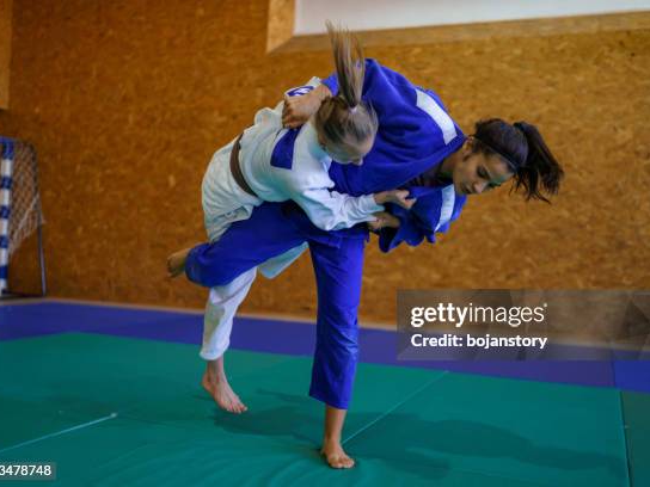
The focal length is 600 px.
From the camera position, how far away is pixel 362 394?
2569 millimetres

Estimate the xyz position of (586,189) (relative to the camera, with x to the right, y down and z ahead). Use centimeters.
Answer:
(197, -41, 453)

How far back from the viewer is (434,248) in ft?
16.2

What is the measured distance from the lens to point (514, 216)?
471cm

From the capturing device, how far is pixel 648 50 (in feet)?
14.5

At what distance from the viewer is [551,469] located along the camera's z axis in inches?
68.9

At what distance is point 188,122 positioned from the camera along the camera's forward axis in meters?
5.76

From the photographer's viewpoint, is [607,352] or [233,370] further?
[607,352]

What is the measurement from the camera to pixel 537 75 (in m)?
4.68

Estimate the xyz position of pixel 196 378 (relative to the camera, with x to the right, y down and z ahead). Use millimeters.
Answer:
(-591, 624, 2776)

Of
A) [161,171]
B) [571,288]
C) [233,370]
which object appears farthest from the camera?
[161,171]

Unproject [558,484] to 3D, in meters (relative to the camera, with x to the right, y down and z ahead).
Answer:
(0.64, 0.66, 1.64)

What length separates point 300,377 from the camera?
2.86 metres

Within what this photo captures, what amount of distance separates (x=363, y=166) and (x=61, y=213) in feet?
17.4

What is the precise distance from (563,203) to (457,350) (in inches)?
61.3

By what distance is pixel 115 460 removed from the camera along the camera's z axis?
1665mm

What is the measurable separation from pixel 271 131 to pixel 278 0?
405cm

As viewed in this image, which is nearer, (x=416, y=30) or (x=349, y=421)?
(x=349, y=421)

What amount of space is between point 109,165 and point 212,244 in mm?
4370

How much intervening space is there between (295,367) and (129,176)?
3639 millimetres

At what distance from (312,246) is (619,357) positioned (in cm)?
277

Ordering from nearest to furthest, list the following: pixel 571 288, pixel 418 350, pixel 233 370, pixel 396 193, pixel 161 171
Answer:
pixel 396 193
pixel 233 370
pixel 418 350
pixel 571 288
pixel 161 171

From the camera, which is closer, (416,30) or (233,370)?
(233,370)
